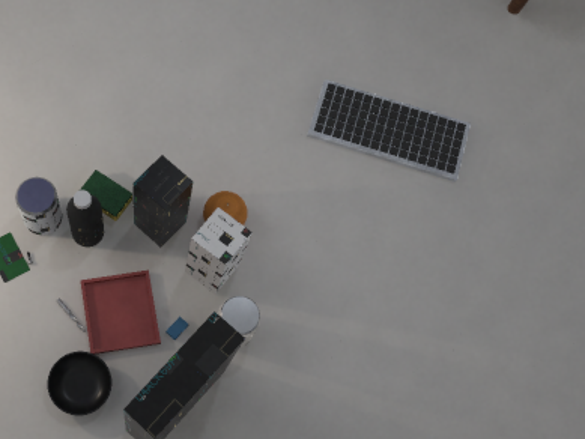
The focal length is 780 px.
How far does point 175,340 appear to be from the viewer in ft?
4.545

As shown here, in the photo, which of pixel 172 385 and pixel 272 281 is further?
pixel 272 281

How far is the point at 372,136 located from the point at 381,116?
46 millimetres

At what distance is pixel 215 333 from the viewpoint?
110.3cm

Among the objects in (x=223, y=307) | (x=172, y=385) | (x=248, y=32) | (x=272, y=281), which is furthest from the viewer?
(x=248, y=32)

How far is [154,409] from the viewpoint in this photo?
3.434 ft

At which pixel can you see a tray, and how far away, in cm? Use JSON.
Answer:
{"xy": [119, 311], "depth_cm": 138.1}

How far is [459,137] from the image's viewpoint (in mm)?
1623

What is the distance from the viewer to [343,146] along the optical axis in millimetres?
1583

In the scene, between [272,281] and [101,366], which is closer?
[101,366]

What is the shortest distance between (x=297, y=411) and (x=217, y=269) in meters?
0.298

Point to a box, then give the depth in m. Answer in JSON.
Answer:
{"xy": [161, 200], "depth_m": 1.270}

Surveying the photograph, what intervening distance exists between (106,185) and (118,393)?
389 mm

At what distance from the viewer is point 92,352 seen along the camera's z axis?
1.335m

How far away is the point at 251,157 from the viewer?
5.071 ft

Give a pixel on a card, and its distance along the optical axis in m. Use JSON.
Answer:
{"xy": [8, 257], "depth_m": 1.378}

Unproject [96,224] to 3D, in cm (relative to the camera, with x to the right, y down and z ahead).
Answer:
(-34.2, 0.8, 133.7)

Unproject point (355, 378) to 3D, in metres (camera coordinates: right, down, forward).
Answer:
(0.113, 0.287, 1.425)

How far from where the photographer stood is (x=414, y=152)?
5.238 feet

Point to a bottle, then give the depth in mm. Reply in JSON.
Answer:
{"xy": [86, 218], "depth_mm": 1303}

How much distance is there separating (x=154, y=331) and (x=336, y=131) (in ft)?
1.762
